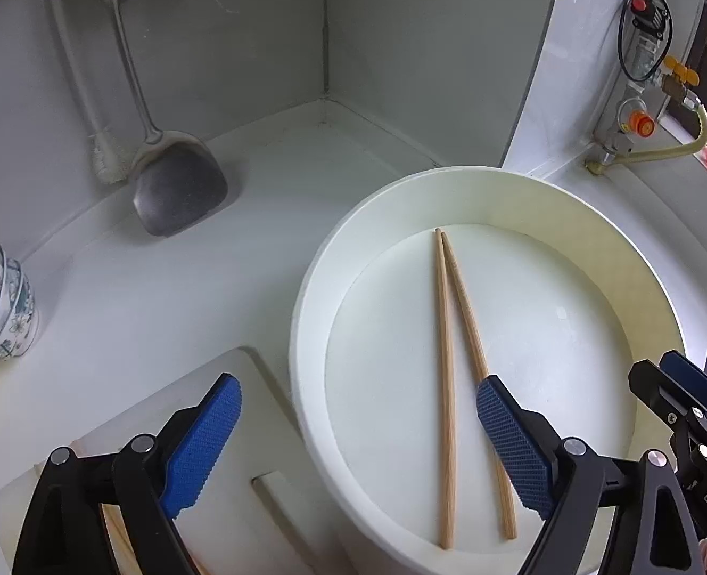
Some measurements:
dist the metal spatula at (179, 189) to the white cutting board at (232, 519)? About 27 centimetres.
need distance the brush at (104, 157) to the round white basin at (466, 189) About 35 centimetres.
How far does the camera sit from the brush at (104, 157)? About 24 centimetres.
